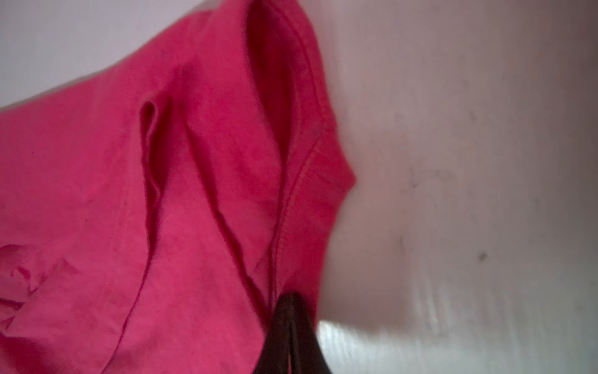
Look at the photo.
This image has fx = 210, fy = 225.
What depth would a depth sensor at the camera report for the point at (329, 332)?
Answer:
around 0.093 meters
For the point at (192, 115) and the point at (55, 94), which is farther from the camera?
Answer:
the point at (55, 94)
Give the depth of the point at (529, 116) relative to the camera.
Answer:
around 0.062 meters
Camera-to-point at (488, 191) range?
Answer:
around 0.068 meters
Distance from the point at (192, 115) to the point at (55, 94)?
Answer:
around 0.095 meters
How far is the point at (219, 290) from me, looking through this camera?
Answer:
around 0.096 meters
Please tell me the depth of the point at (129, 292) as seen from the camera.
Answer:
around 0.110 meters
